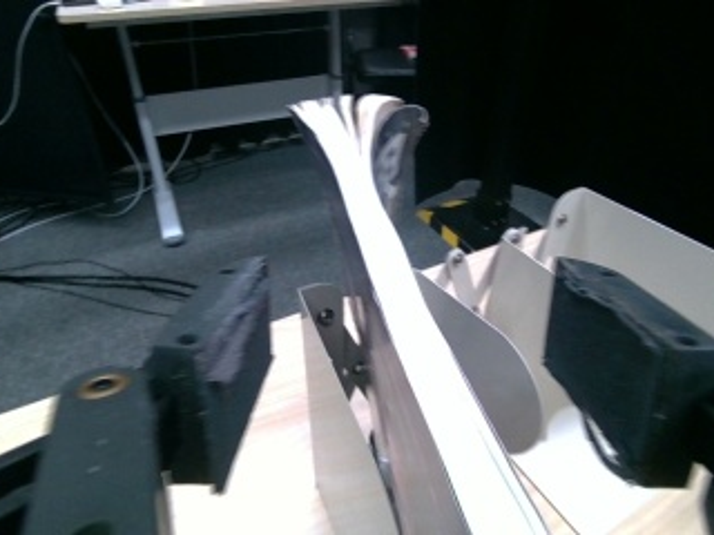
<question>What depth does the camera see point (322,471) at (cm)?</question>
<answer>30.1 centimetres.</answer>
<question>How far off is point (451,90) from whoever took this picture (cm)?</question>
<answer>147.0 centimetres.</answer>
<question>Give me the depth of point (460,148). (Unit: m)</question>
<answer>1.522 metres.</answer>
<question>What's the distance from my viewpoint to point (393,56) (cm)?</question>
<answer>232.6 centimetres.</answer>
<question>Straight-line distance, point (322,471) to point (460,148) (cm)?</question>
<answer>136.6 centimetres.</answer>
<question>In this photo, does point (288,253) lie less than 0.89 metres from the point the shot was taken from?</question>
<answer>No.</answer>
